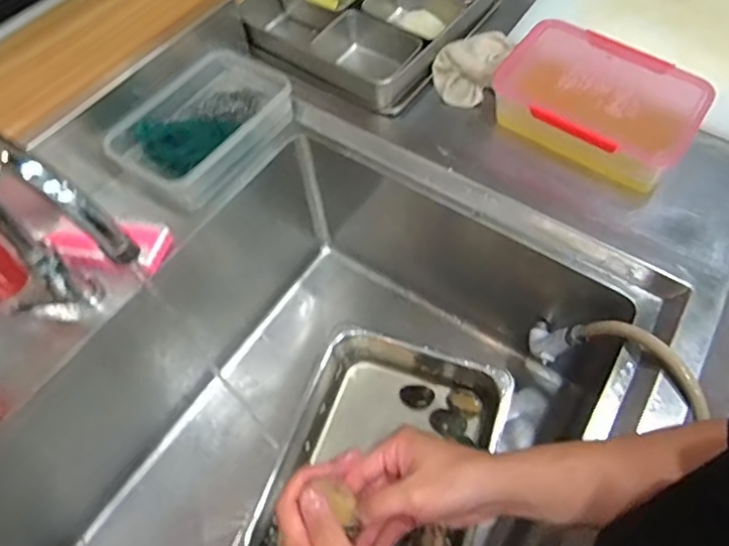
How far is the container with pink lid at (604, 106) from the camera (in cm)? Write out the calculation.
Opposite edges: (506, 55), (691, 143)
Real span ≈ 27.2 cm
Apparent span = √((691 - 506)² + (143 - 55)²) = 205 px
Focal length ≈ 600 px
Depth = focal length · real span / apparent span = 600 · 27.2 / 205 = 79.6 cm
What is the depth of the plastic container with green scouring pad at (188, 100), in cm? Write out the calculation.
Opposite edges: (145, 187), (278, 71)
Real span ≈ 23.8 cm
Apparent span = √((278 - 145)² + (187 - 71)²) = 176 px
Depth = focal length · real span / apparent span = 600 · 23.8 / 176 = 81.1 cm
